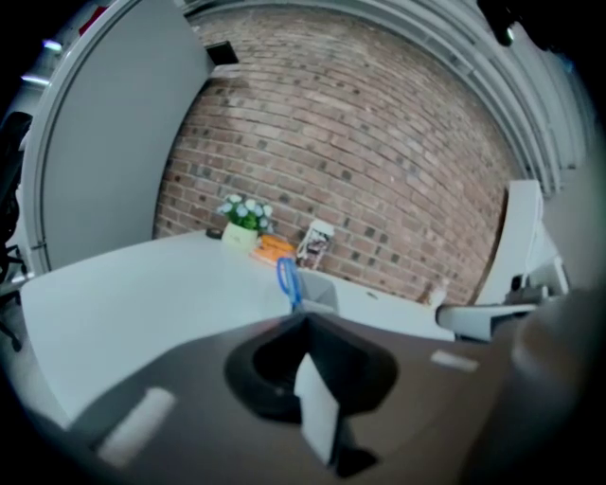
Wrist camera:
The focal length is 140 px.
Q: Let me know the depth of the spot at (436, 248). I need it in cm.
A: 58.0 centimetres
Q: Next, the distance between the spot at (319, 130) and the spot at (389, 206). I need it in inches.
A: 16.6 inches
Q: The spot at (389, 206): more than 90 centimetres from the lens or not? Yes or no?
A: no
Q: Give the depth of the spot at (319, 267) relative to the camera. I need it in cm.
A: 59.1 centimetres
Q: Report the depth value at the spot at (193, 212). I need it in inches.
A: 21.2 inches
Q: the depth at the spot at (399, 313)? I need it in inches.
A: 16.8 inches
